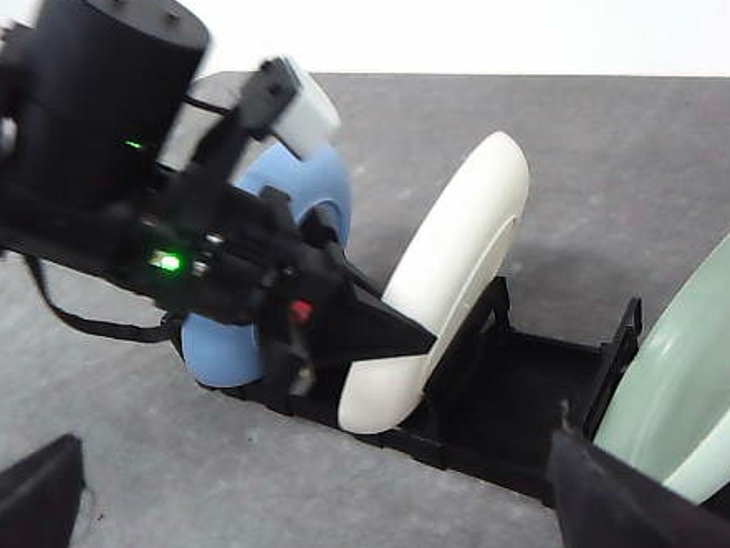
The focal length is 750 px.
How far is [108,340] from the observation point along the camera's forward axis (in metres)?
0.706

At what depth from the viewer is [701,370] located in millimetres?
451

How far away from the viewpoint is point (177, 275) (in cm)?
32.9

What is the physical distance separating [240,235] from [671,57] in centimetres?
58.0

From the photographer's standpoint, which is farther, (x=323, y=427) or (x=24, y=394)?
(x=24, y=394)

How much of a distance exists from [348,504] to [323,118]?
269 mm

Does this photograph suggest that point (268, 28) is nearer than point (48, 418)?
No

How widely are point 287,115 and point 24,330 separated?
1.804 feet

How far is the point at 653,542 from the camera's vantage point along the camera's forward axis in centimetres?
9.5

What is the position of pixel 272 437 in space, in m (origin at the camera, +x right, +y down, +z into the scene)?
(-0.069, 0.123, 0.556)

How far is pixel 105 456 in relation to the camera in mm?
589

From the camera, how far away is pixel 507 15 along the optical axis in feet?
2.672

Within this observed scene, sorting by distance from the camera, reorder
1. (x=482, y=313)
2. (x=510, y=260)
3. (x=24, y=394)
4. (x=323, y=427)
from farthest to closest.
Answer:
(x=24, y=394), (x=510, y=260), (x=323, y=427), (x=482, y=313)

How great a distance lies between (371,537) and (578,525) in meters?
0.381

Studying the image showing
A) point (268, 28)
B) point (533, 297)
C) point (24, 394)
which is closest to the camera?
point (533, 297)

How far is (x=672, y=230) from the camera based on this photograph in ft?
1.972

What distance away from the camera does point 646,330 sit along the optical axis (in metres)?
0.534

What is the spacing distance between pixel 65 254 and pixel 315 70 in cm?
75.3

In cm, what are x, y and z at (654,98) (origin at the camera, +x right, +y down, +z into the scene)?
(27.5, -16.8, 73.9)

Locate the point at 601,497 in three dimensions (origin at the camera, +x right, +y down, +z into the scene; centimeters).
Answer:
(3.3, 3.1, 10.7)

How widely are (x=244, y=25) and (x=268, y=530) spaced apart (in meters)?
0.747

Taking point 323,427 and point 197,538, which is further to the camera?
point 323,427

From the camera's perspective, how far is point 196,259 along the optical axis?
327mm
